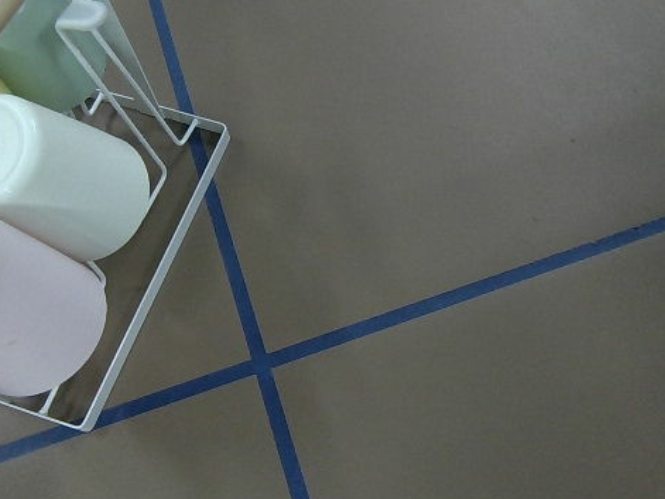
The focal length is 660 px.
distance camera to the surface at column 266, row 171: 47.7 cm
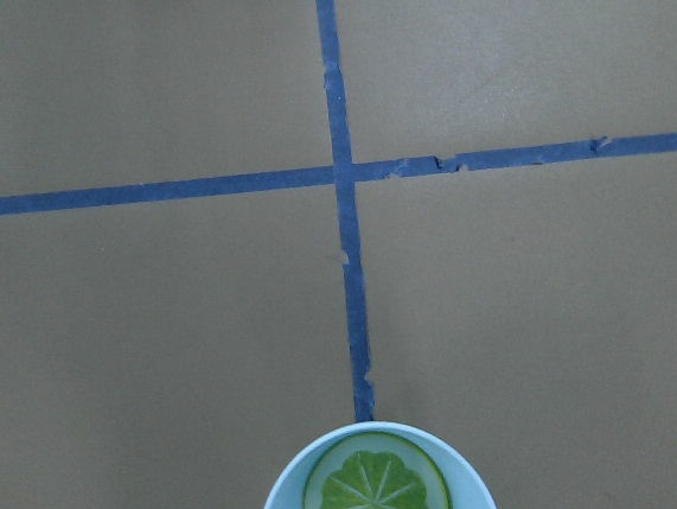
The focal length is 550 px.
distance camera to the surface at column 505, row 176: 27.9 cm
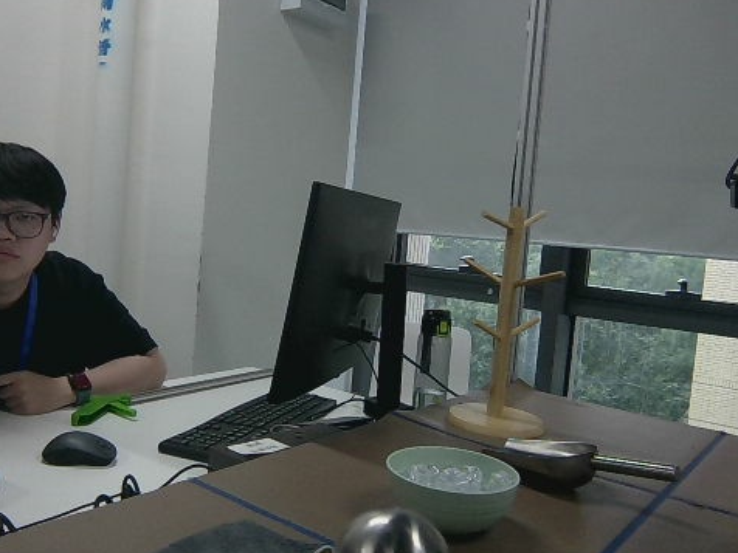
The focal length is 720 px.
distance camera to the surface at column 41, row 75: 244.1 cm
